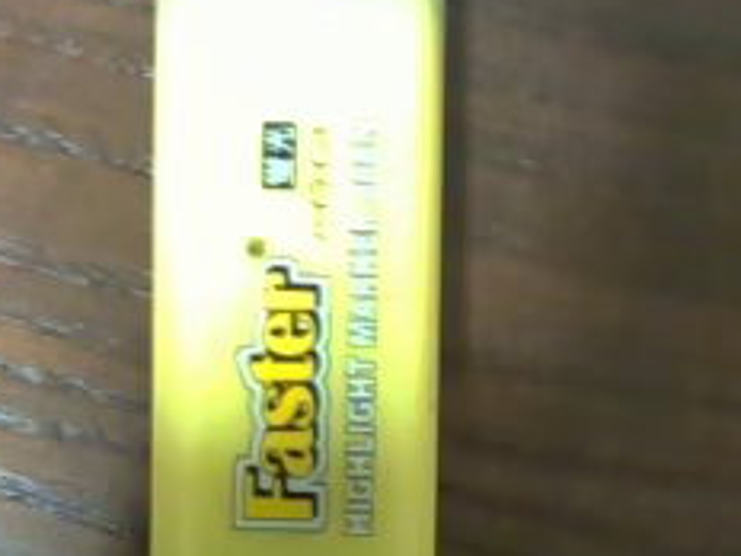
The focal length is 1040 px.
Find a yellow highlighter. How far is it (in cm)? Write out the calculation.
Pixel: (295, 375)
Edges: (153, 431), (431, 436)
Size in the image = √((431 - 153)² + (436 - 431)²) = 278 px
Actual size ≈ 2.4 cm
Distance = focal length × actual size / size in the image = 1040 × 2.4 / 278 = 9.0 cm
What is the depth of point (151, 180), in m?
0.102
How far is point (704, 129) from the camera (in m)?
0.103
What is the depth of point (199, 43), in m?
0.089
